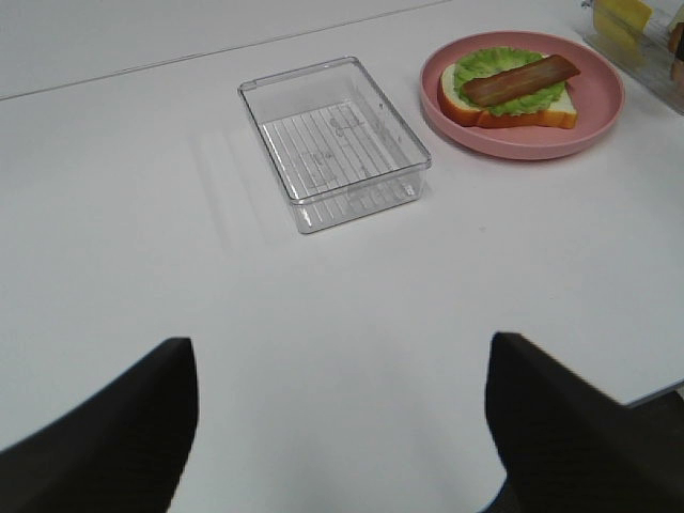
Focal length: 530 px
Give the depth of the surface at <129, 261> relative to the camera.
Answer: 0.462 m
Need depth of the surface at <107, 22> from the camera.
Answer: 0.749 m
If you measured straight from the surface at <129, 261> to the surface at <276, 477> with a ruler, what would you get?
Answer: 0.230 m
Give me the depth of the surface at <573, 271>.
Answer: 0.436 m
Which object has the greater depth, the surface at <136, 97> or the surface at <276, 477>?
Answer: the surface at <136, 97>
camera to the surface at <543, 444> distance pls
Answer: 0.093 m
